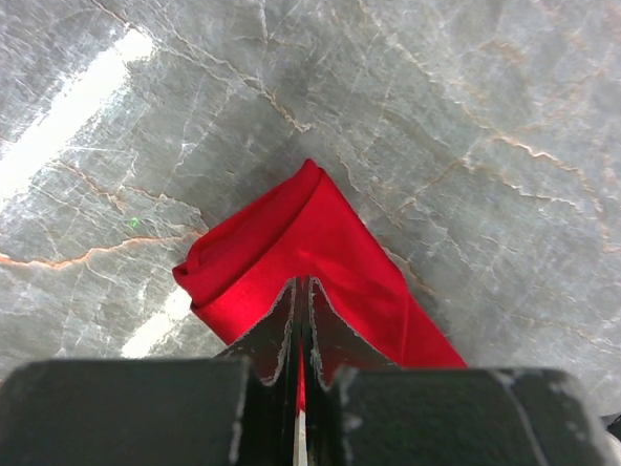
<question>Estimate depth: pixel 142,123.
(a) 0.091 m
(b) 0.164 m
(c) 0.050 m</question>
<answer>b</answer>
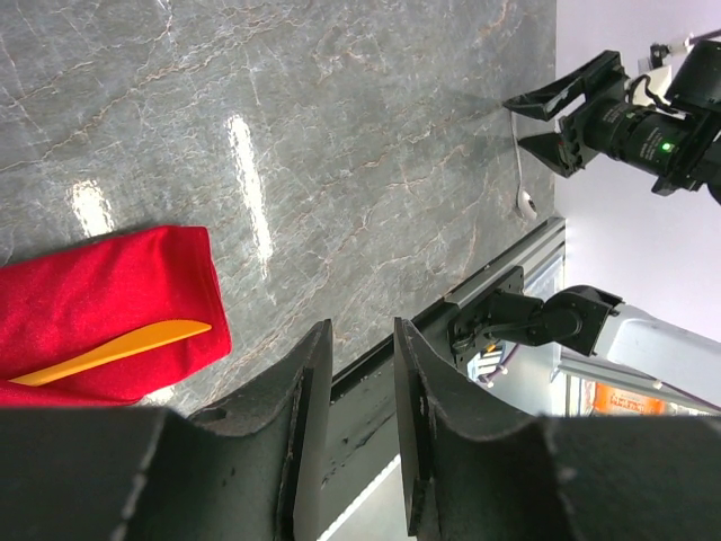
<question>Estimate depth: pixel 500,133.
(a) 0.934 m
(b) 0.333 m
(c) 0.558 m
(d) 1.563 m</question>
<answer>c</answer>
